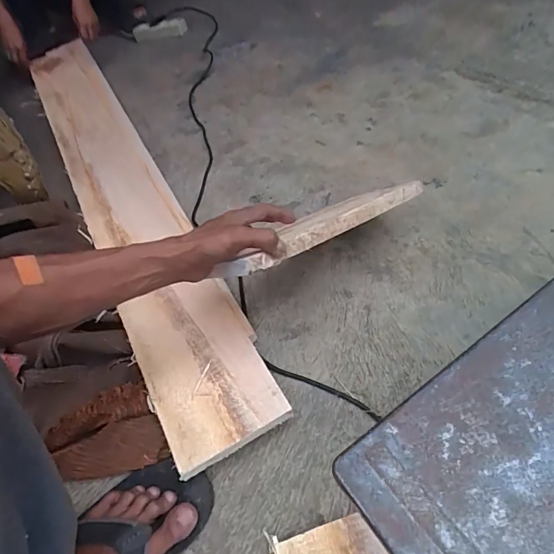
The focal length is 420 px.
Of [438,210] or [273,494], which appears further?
[438,210]

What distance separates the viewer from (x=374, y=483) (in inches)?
10.22

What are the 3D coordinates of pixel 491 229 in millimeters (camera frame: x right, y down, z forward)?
(340, -76, 662)

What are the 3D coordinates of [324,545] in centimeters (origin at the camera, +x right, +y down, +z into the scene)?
(4.9, 27.9, 43.2)

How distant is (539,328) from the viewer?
0.298 meters

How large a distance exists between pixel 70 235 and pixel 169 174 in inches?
11.48

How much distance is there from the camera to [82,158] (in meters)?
0.915

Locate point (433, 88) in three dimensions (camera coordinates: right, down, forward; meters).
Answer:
(0.356, -0.430, 0.950)

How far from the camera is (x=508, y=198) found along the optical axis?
688 mm

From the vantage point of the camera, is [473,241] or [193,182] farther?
[193,182]

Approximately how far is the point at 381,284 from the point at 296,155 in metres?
0.389

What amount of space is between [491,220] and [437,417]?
0.496 metres

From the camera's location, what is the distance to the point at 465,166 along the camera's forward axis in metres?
0.774

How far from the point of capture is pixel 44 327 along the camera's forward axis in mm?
413

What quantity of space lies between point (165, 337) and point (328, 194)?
40.3 centimetres

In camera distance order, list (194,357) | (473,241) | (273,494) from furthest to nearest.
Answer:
(473,241), (194,357), (273,494)

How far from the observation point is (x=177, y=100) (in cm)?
108.4

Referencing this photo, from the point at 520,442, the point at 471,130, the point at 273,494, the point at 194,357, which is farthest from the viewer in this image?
the point at 471,130

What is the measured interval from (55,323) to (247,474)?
0.287 metres

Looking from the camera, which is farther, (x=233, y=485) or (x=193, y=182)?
(x=193, y=182)

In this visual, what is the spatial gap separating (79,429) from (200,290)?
9.69 inches

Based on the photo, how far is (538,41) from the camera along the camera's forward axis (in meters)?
0.969

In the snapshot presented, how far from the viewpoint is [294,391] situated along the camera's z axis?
56.3cm
